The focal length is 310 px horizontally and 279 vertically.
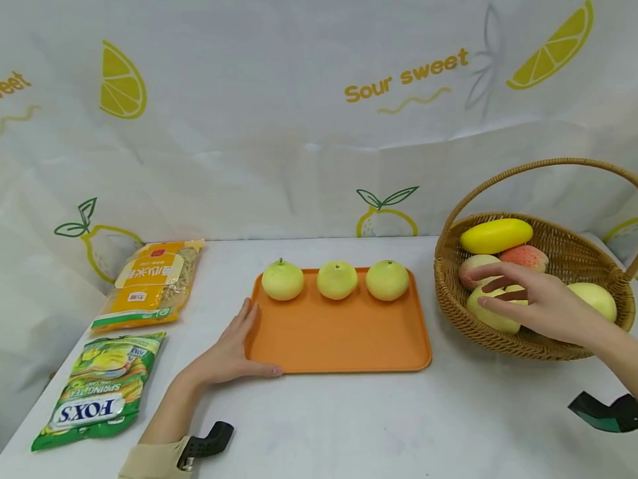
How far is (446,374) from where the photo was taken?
0.45m

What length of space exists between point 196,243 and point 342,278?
1.143 ft

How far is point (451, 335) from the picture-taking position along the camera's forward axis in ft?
1.61

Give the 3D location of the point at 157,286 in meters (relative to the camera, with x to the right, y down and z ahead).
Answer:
(-0.299, 0.096, 0.599)

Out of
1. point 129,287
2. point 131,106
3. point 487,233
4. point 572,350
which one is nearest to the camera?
point 572,350

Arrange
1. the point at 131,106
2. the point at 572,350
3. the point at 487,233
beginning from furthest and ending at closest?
1. the point at 487,233
2. the point at 131,106
3. the point at 572,350

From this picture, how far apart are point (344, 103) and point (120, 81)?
1.013 ft

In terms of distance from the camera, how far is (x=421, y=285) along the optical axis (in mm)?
566

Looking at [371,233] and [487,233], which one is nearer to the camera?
[487,233]

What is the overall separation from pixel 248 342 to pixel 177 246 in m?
0.29

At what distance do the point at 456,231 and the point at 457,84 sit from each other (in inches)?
9.90

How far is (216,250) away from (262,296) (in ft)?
0.57

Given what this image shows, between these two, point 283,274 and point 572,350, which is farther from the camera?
point 283,274

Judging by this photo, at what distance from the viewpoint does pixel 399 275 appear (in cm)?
51.3

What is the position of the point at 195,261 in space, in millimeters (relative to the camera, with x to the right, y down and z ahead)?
(-252, 51, 655)

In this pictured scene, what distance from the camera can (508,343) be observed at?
0.36m

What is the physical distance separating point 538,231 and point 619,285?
153 millimetres

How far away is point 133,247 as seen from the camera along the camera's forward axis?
741 millimetres

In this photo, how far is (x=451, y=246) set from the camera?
0.53 metres

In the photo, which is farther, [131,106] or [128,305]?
[128,305]

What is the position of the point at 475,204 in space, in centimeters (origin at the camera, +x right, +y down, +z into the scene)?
(28.9, -7.1, 55.5)

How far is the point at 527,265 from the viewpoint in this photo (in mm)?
482

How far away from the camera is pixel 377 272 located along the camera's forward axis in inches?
20.56
